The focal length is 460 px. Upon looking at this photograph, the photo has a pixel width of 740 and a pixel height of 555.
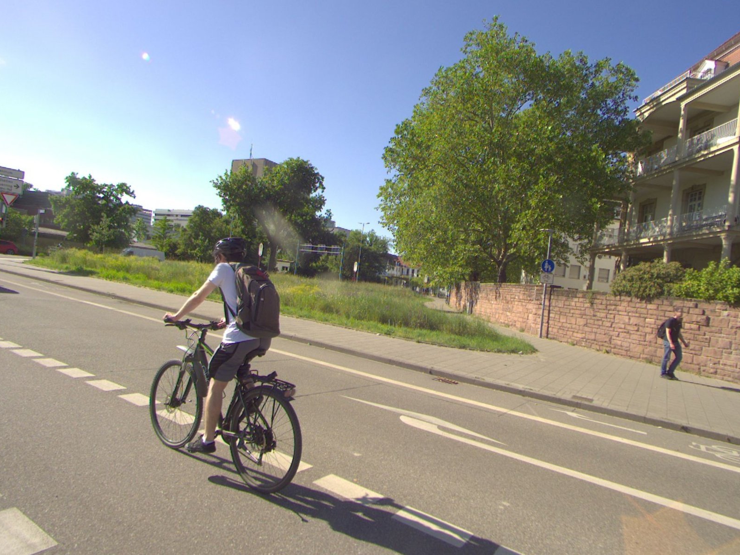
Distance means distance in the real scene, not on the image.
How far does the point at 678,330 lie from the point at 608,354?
16.2 ft

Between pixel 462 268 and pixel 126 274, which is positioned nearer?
pixel 126 274

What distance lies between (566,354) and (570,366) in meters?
3.00

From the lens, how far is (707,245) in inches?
1055

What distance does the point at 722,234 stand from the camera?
22642 millimetres

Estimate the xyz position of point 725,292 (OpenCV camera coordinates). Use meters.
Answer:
(10.46, 0.42, 13.09)

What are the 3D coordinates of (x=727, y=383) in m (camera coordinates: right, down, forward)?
(10.16, 2.89, 12.57)

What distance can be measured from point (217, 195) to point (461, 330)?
3073 cm

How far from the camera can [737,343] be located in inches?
502

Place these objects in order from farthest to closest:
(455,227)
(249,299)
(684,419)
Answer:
(455,227) → (684,419) → (249,299)

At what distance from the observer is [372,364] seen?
9900 millimetres

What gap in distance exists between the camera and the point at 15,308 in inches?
438

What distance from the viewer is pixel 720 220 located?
26.7 metres

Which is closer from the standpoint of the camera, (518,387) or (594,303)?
(518,387)

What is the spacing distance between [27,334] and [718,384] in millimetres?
15974

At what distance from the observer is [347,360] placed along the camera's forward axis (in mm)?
9933

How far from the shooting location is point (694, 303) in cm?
1384

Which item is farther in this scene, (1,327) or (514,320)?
(514,320)

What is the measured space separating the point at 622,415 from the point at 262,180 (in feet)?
122

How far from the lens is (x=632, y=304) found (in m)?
15.8

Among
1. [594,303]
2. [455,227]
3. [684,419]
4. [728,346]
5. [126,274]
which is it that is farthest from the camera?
[455,227]

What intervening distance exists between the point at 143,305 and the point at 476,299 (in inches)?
848

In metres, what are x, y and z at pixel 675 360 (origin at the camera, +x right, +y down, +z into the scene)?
(8.11, 2.11, 11.83)
